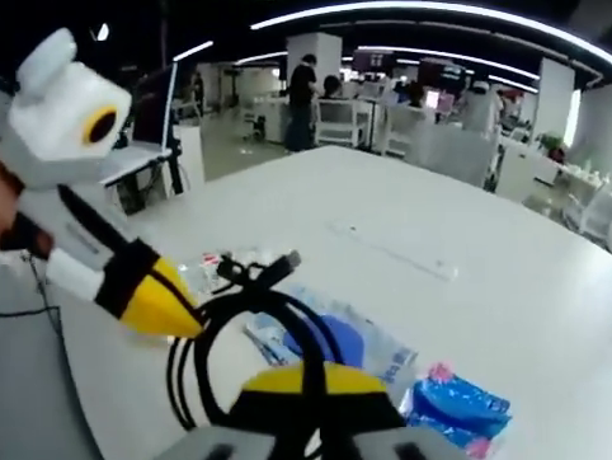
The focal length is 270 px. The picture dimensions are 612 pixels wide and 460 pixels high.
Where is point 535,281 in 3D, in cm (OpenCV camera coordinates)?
(49.0, 10.0, 40.3)

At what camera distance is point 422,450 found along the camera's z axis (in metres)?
0.042

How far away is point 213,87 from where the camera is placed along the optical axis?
5022 millimetres

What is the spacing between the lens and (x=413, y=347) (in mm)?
311

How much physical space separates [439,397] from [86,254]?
1.098 ft

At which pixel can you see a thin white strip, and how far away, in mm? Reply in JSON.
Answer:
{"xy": [395, 252], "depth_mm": 497}

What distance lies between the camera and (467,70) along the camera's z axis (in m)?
2.319

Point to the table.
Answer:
[554,320]

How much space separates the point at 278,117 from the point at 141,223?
154.09 inches

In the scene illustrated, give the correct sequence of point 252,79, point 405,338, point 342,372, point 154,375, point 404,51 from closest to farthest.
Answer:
point 342,372
point 154,375
point 405,338
point 404,51
point 252,79

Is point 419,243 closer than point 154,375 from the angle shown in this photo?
No

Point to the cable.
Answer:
(255, 314)

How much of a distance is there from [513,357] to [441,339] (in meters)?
0.129

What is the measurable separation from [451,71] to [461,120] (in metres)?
0.866

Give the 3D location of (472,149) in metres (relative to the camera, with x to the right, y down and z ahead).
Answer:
(0.796, -0.402, 1.054)

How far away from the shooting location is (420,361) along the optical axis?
29.0 centimetres

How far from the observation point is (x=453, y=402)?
0.215 metres

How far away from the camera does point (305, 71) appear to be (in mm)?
3062

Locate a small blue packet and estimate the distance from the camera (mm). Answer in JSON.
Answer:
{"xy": [459, 404], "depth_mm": 210}

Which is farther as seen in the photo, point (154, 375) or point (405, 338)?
point (405, 338)

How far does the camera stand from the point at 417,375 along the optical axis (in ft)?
0.815
